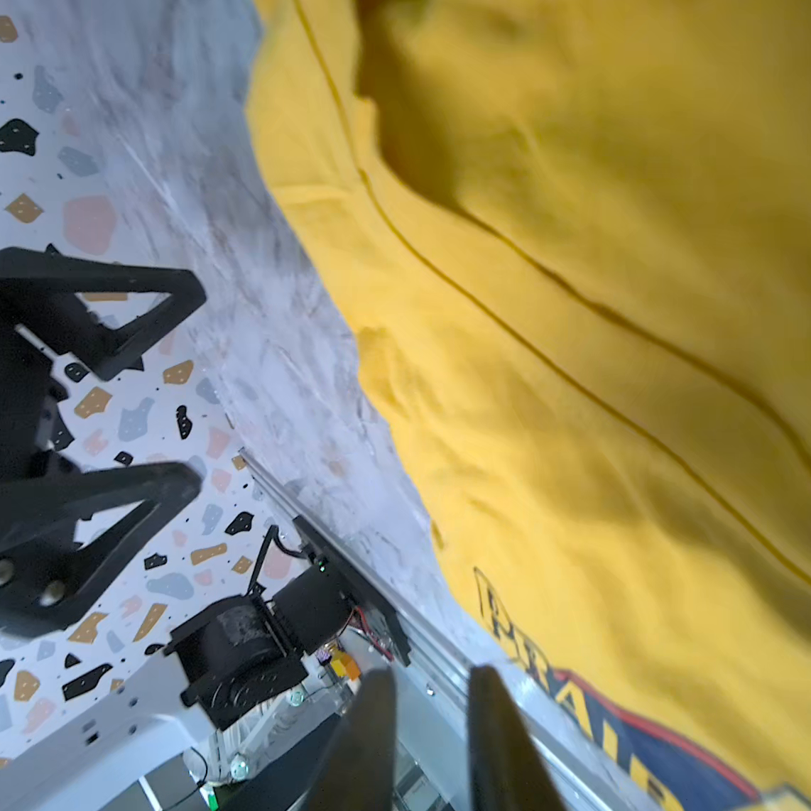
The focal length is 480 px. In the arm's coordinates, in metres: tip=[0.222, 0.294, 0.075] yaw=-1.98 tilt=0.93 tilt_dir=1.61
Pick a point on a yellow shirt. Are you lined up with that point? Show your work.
Yellow shirt: pixel (721, 365)
Spot straight below the gripper: (575, 560)
Error right in the picture: about 0.007 m
Error up in the picture: about 0.057 m
Picture right, in the arm's axes = (cos(yaw), sin(yaw)) = (cos(-1.98), sin(-1.98)) = (-0.398, -0.917)
Picture up, in the arm's axes = (-sin(yaw), cos(yaw)) = (0.917, -0.398)
Move = error right * picture right + error up * picture up = 0.007 * (-0.398, -0.917) + 0.057 * (0.917, -0.398) = (0.049, -0.029) m
Target = tip + move = (0.222, 0.294) + (0.049, -0.029) = (0.271, 0.265) m
Distance to move = sqrt(0.049^2 + (-0.029)^2) = 0.057 m
Lined up (within 0.02 m)? 0.057 >= 0.02, so no
